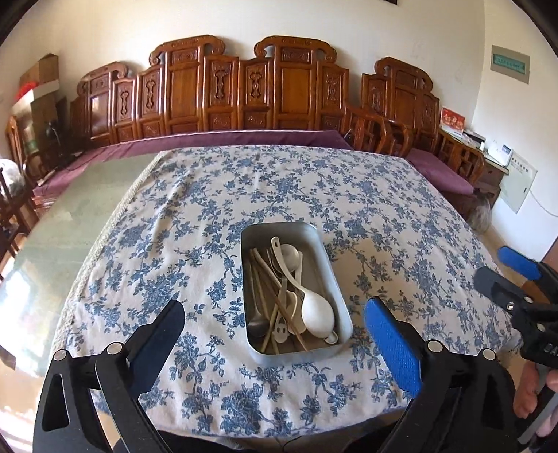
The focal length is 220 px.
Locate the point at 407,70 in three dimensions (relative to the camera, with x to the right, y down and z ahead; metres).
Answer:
(0.931, -1.147, 1.129)

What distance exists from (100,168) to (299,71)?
1227 millimetres

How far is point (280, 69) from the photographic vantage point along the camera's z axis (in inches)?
45.39

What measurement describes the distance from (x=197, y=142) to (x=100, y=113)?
0.948 metres

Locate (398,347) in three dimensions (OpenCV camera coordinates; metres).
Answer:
(0.050, 0.050, 0.074)

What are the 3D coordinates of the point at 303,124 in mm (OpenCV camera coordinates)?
(161, -657, 1333)

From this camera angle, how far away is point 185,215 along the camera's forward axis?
1.482 feet

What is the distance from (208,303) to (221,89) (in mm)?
1341

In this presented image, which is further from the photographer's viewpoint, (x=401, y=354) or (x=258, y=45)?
(x=258, y=45)

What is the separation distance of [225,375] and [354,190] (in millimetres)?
521

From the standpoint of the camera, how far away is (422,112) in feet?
4.213

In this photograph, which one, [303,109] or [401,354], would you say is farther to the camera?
[303,109]

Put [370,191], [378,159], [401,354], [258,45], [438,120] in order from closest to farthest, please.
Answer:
[401,354] < [370,191] < [378,159] < [258,45] < [438,120]

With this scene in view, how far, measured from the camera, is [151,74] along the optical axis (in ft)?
3.488

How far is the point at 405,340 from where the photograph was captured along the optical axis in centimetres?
7.2

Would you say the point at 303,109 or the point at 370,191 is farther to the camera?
the point at 303,109

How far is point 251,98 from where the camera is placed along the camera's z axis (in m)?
1.233

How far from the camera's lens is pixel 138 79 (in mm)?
1060

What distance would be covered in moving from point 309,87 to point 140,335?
4.919ft

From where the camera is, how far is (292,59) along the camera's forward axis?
3.696 feet

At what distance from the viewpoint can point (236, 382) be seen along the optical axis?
8.62 inches

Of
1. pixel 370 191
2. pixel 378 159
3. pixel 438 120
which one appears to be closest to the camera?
pixel 370 191

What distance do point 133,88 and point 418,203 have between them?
5.711 feet
